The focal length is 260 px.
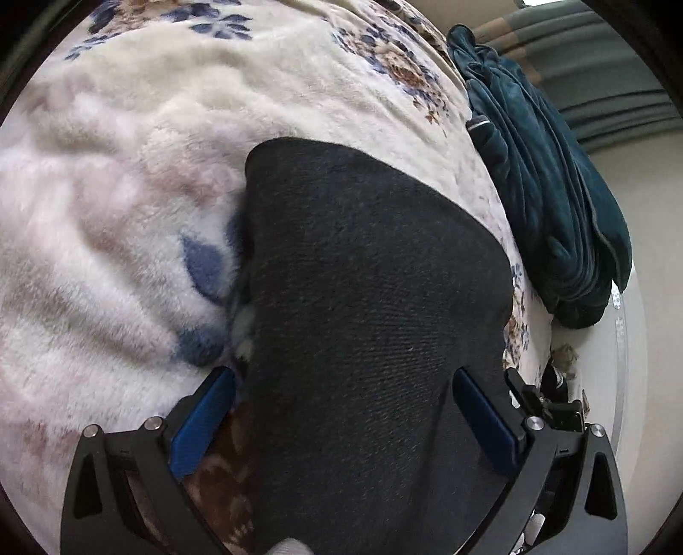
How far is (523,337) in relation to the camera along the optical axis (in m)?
0.363

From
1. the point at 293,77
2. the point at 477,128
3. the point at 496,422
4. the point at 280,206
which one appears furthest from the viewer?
the point at 477,128

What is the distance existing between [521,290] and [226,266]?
0.449m

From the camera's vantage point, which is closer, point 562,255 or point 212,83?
point 212,83

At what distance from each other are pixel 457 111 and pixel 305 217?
0.407m

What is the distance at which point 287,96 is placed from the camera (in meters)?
0.122

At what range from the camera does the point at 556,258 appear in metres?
0.344

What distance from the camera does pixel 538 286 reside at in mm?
445

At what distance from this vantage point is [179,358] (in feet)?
0.269

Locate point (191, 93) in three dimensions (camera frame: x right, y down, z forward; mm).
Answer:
(-77, -99, 86)

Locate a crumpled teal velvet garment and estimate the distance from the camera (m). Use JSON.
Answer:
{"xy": [551, 188], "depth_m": 0.340}

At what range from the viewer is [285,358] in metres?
0.080

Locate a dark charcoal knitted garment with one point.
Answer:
(367, 325)

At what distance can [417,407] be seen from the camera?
0.096 meters

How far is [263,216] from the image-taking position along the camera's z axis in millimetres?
91

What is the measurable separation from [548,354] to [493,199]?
1.912ft

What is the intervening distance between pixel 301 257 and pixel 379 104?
0.175m

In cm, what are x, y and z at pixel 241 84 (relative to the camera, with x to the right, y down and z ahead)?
(-5.7, -11.5, 10.4)

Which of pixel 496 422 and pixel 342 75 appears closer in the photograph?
pixel 496 422
